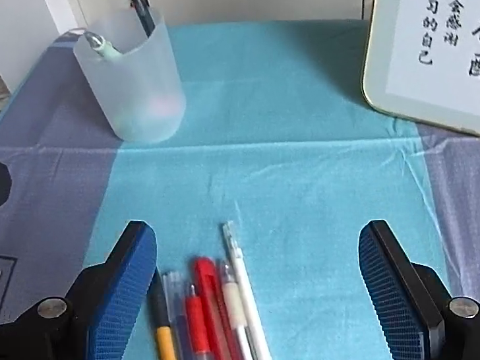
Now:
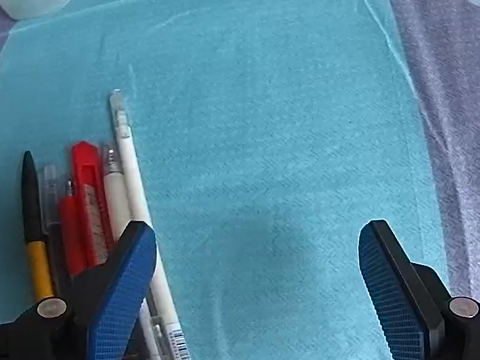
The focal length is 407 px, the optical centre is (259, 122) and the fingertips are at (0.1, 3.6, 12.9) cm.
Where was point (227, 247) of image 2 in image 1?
[313, 336]
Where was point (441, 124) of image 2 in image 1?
[457, 258]
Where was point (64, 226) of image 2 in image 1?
[190, 318]
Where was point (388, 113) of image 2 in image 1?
[422, 251]
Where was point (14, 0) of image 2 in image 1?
[123, 124]
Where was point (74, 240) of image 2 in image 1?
[200, 330]
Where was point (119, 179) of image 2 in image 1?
[234, 287]
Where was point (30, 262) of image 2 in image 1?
[158, 342]
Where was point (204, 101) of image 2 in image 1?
[295, 235]
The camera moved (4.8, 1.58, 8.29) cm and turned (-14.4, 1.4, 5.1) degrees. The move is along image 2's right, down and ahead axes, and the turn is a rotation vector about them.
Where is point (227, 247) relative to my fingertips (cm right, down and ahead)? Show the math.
Same point in image 1: (313, 336)
Lens distortion: too large to triangulate
Depth by eye ≈ 15.9 cm
Right of the camera ≈ -1.3 cm
Down from the camera ≈ 5.1 cm
From the fingertips = (right, down, depth) - fingertips = (-1.3, 5.1, 15.9) - (0.1, 3.6, 12.9) = (-1.4, 1.5, 3.0) cm
Between the fingers? no
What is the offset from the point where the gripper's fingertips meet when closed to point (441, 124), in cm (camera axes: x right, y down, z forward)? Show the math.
Same point in image 1: (457, 258)
Lens distortion: too large to triangulate
Depth by eye ≈ 17.0 cm
Right of the camera ≈ 8.2 cm
Down from the camera ≈ 0.1 cm
From the fingertips = (right, down, depth) - fingertips = (8.2, 0.1, 17.0) - (0.1, 3.6, 12.9) = (8.1, -3.5, 4.1) cm
Between the fingers? no
